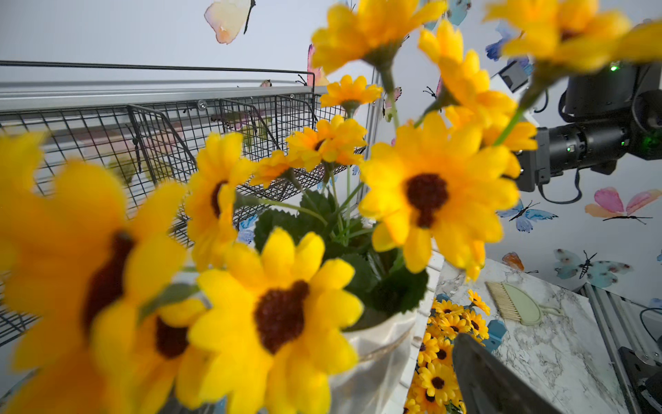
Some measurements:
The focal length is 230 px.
> camera to the pot at <376, 358> distance pls
(Unit: inches)
3.9 in
> Which side would I find the pot at <376, 358> on relative to my fingers, left or right?
right
